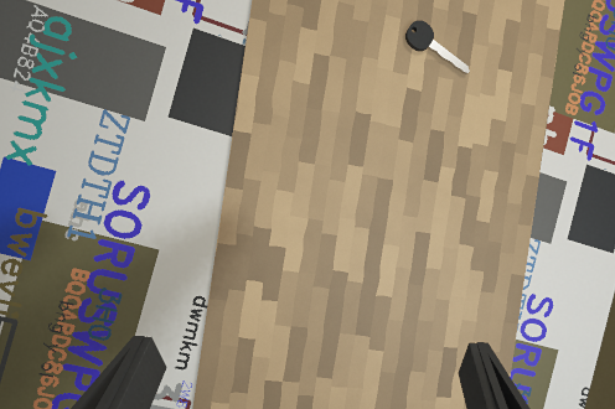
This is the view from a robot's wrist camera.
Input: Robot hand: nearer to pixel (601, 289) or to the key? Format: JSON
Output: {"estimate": "key"}
